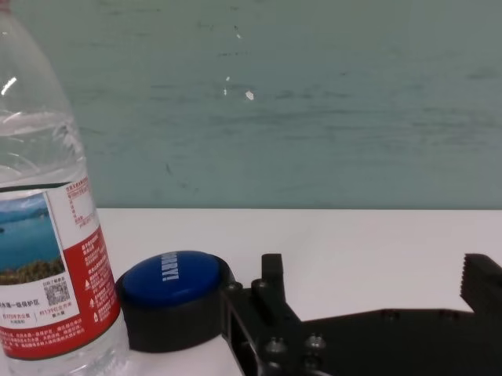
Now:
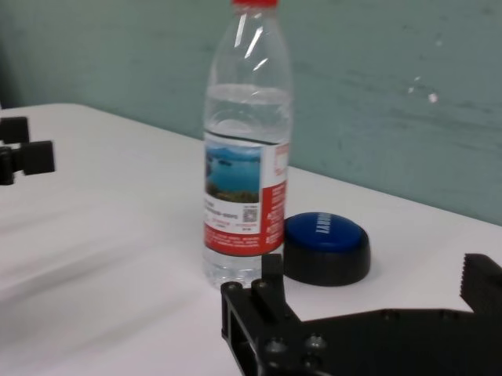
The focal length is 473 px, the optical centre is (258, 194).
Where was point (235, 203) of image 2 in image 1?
[28, 283]
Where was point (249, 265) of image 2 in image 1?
[82, 361]
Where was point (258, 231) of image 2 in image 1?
[77, 311]
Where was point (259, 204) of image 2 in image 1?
[66, 274]
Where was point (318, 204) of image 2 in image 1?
[162, 243]
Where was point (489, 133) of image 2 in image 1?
[315, 118]
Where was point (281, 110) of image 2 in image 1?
[58, 135]
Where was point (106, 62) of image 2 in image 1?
out of view
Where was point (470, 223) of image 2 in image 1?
[324, 215]
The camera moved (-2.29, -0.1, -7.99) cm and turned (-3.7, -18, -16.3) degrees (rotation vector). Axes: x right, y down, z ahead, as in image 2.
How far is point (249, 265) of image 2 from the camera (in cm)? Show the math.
Match in image 1: (82, 361)
Lens distortion: small
With the camera's turn undone = (82, 361) rotated by (3.7, 18, 16.3) degrees = (207, 286)
Parallax in x = 207 − 249 = -42 px
Pixels from centre = 207 − 258 = -51 px
Depth = (focal length × move right − pixels from centre × move ahead) ÷ parallax = (473 × (-2.29) − (-51) × (-7.99)) ÷ (-42) = (-1083.17 − 407.49) ÷ (-42) = -1490.66 ÷ (-42) = 35.5 cm
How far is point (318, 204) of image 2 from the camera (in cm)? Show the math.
Match in image 1: (162, 243)
Lens distortion: small
With the camera's turn undone = (162, 243) rotated by (3.7, 18, 16.3) degrees = (305, 204)
Parallax in x = 305 − 318 = -13 px
Pixels from centre = 305 − 258 = 47 px
Depth = (focal length × move right − pixels from centre × move ahead) ÷ parallax = (473 × (-2.29) − 47 × (-7.99)) ÷ (-13) = (-1083.17 − (-375.53)) ÷ (-13) = -707.64 ÷ (-13) = 54.4 cm
